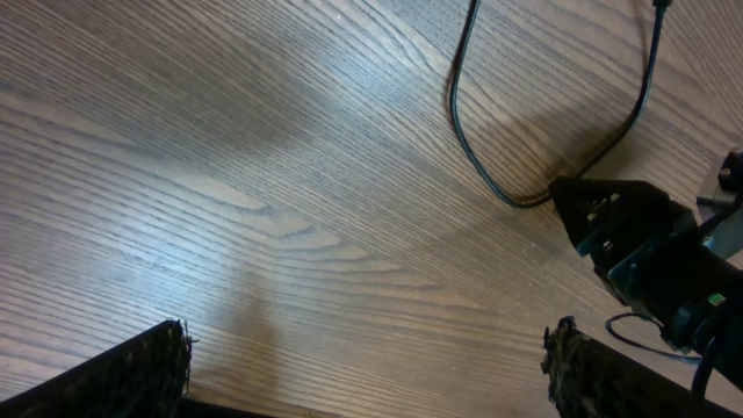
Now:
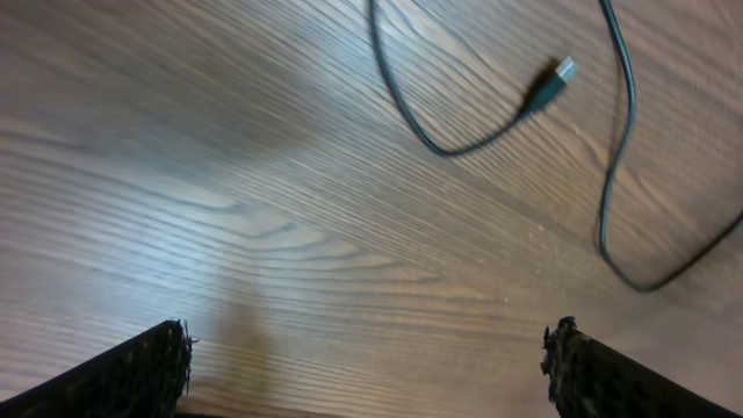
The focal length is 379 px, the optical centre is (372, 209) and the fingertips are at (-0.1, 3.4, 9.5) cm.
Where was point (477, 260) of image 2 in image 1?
[475, 272]
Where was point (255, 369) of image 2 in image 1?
[266, 363]
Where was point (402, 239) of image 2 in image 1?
[408, 248]
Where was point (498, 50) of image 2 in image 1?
[498, 84]
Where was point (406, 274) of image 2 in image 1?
[410, 281]
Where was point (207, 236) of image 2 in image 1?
[236, 234]
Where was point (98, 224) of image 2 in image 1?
[144, 217]
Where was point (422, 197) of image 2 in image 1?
[427, 210]
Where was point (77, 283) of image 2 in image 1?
[118, 269]
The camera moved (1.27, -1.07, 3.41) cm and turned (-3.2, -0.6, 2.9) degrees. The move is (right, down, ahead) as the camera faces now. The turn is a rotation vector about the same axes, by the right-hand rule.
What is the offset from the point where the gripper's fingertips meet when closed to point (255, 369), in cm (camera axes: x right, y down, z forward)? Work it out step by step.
Same point in image 1: (266, 363)
Lens distortion: small
Without the rotation = (266, 363) rotated by (3.2, 0.6, -2.9) degrees = (280, 343)
Disparity in y = 343 - 369 = -26 px
Pixels from centre = 343 - 209 = 134 px
Depth = (focal length * move down - pixels from centre * move ahead) / disparity = (379 * (-1.07) - 134 * 3.41) / (-26) = (-405.53 - 456.94) / (-26) = -862.47 / (-26) = 33.2 cm
Right of the camera: about -10.3 cm
Down from the camera: about 14.2 cm
Offset = (right, down, depth) - fingertips = (-10.3, 14.2, 33.2) - (-0.1, 3.4, 9.5) = (-10.2, 10.8, 23.7) cm
Would the fingertips close on that exact spot? no
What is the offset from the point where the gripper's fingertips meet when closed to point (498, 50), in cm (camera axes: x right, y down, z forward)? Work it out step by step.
Same point in image 1: (498, 84)
Lens distortion: small
Without the rotation = (498, 84) rotated by (3.2, 0.6, -2.9) degrees = (498, 53)
Disparity in y = 53 - 50 = 3 px, too small to triangulate
Depth by eye: about 25.2 cm
Right of the camera = (x - centre x) * depth / focal length = (498 - 372) * 25.2 / 379 = 8.4 cm
Down from the camera = (y - centre y) * depth / focal length = (50 - 209) * 25.2 / 379 = -10.6 cm
Offset = (right, down, depth) - fingertips = (8.4, -10.6, 25.2) - (-0.1, 3.4, 9.5) = (8.5, -14.0, 15.7) cm
Would the fingertips close on that exact spot? no
